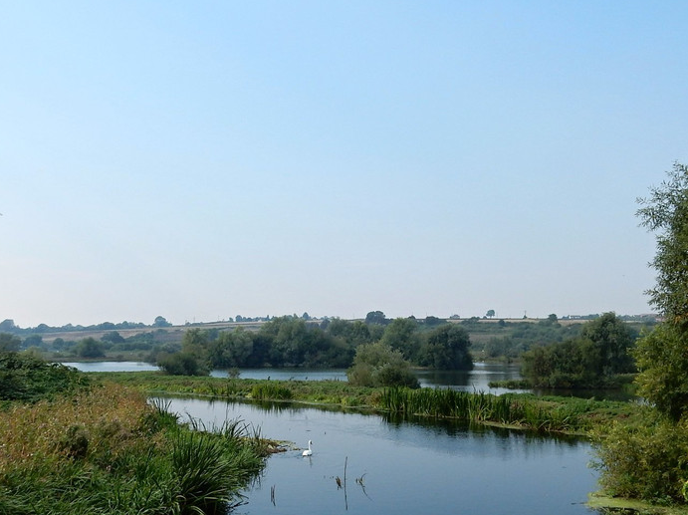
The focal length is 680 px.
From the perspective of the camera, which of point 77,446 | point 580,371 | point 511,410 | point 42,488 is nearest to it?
point 42,488

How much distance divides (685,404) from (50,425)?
1184cm

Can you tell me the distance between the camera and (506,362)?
238 ft

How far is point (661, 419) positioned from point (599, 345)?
3350cm

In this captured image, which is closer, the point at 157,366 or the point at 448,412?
the point at 448,412

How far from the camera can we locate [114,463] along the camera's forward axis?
13.0m

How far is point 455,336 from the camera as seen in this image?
65.3 m

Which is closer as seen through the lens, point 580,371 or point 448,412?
point 448,412

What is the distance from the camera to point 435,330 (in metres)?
66.5

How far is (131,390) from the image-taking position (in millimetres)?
21989

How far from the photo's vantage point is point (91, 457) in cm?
1281

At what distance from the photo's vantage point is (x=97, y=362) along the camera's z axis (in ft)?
233

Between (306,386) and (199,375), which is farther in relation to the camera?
(199,375)

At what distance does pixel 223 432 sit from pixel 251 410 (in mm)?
12335

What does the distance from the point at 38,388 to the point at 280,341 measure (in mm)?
55856

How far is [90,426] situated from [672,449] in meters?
11.1

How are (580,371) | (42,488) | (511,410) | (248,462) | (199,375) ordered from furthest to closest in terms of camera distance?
(199,375) > (580,371) > (511,410) > (248,462) > (42,488)

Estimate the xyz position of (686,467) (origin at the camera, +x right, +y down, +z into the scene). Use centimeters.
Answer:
(612, 377, 1184)

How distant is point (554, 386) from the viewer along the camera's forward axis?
43176mm

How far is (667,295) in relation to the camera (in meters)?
11.7

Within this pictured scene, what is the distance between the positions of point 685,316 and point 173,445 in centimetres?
1004

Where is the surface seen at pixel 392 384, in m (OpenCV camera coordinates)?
(2.79, 7.29, 38.36)

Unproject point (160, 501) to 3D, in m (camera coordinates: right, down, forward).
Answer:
(-3.15, 4.20, 11.38)
